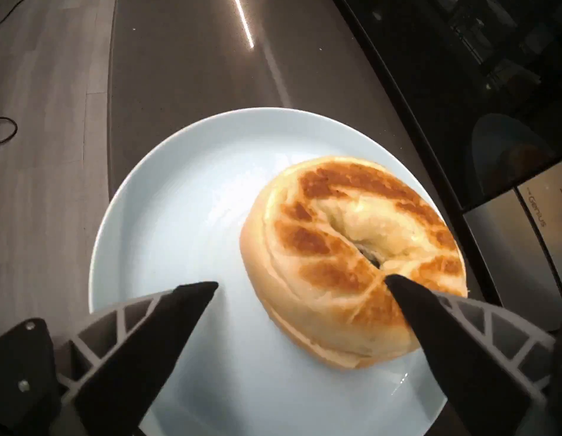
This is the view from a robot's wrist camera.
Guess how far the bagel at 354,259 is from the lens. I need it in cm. 11.5
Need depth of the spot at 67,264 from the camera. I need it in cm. 88.3
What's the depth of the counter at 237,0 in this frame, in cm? 22.8
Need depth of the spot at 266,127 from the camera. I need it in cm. 16.7
